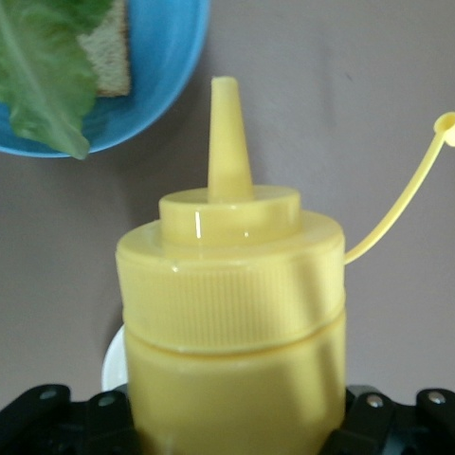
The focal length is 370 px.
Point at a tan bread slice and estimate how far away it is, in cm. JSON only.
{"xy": [105, 45], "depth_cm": 21.9}
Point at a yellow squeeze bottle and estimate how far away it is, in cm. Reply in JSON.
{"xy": [232, 283], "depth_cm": 7.6}
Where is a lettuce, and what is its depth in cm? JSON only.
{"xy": [34, 68], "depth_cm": 19.9}
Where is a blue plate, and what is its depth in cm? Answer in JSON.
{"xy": [169, 28], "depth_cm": 22.7}
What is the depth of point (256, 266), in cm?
7.9
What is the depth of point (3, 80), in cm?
20.3
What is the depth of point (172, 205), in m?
0.086
